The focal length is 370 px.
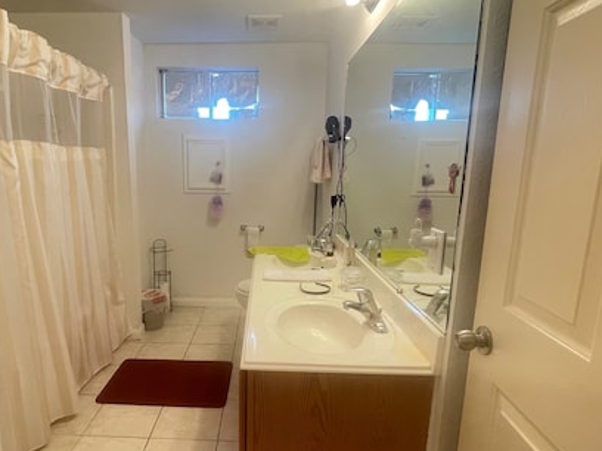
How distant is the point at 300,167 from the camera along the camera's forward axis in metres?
3.18

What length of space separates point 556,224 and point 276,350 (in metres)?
0.77

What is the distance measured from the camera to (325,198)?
2.96 m

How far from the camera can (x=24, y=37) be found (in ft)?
4.80

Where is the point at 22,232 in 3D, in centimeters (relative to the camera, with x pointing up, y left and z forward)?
(-3, 123, 149)

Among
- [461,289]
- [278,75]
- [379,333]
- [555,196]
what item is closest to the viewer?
[555,196]

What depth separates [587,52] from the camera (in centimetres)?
68

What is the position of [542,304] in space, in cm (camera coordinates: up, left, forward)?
(-15, -45, 77)

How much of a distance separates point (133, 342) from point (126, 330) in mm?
110

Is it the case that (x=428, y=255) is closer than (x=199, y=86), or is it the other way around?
(x=428, y=255)

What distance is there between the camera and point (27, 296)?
4.94ft

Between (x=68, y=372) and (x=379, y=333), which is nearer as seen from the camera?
(x=379, y=333)

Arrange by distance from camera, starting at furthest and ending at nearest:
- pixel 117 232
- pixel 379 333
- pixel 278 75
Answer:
1. pixel 278 75
2. pixel 117 232
3. pixel 379 333

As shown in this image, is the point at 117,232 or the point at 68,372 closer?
the point at 68,372

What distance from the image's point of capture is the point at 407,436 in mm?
1128

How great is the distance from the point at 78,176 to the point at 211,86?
153 cm

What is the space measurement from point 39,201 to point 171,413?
4.23 feet

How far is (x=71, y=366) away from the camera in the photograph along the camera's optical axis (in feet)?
6.03

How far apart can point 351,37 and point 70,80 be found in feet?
5.28

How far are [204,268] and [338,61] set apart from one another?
2.00m

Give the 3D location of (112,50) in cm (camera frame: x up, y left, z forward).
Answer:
(116, 126, 236)

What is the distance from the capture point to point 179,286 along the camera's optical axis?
3.29m

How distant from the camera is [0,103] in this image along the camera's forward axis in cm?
136
